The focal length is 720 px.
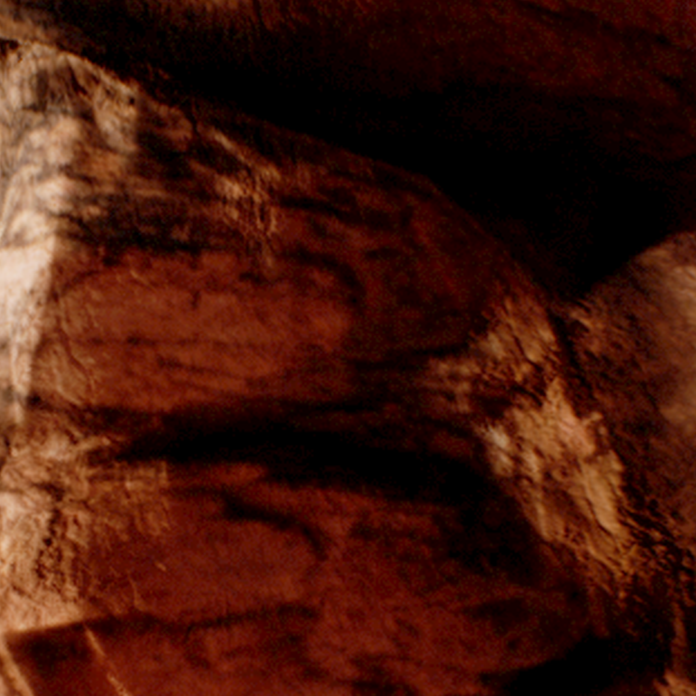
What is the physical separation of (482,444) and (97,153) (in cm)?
323

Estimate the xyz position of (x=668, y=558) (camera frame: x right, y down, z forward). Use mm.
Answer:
(1965, 1359, 4748)

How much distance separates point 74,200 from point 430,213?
246 cm

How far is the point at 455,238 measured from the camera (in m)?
5.56

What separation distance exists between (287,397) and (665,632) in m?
2.78

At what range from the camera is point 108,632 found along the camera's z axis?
2.88m

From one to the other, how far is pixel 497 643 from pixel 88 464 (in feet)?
8.70

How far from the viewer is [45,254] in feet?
14.1

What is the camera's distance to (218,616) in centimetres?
329

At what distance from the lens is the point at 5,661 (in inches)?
107

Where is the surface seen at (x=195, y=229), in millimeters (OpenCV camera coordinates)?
(-1041, -759, 4913)

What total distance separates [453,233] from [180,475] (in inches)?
110

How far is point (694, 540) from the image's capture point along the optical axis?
188 inches

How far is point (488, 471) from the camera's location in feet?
16.2

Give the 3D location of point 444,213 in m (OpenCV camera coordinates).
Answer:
(0.62, -0.88, 5.56)

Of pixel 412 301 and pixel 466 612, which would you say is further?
pixel 412 301

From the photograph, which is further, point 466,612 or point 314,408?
point 314,408

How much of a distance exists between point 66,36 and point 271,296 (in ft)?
7.69

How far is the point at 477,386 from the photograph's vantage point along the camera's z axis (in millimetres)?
5203

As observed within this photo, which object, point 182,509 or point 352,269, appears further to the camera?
point 352,269

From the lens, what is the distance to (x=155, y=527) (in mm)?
3435

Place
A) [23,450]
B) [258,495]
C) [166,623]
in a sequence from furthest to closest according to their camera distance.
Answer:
[258,495]
[23,450]
[166,623]

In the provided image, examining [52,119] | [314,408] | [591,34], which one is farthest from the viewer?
[591,34]
